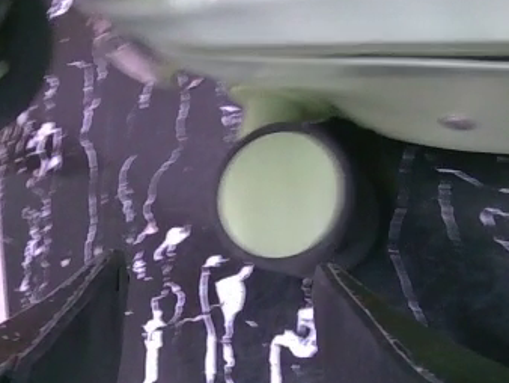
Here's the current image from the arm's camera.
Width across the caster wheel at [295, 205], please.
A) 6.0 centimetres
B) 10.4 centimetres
A
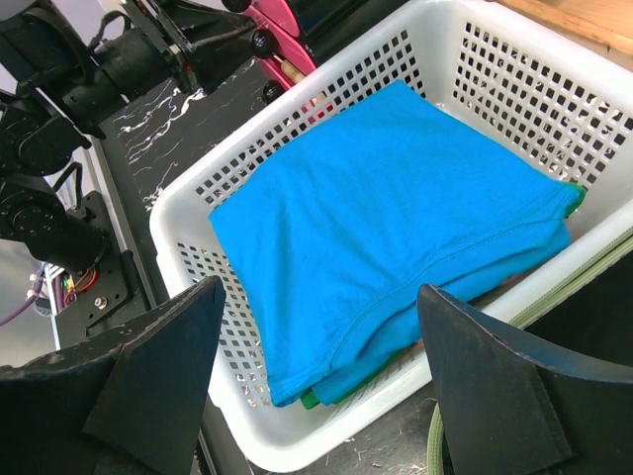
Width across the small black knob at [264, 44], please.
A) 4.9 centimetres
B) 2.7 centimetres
B
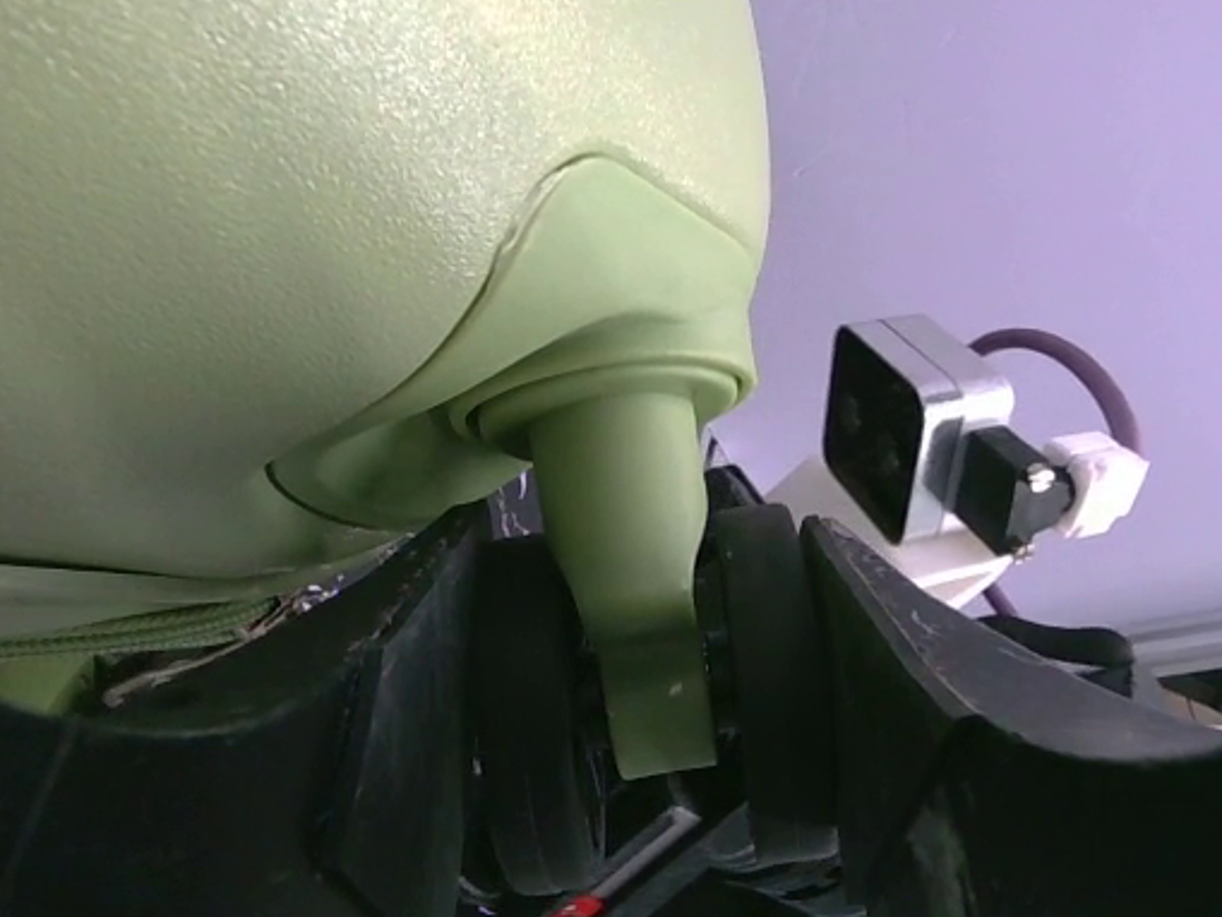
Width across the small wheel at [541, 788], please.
1.4 centimetres
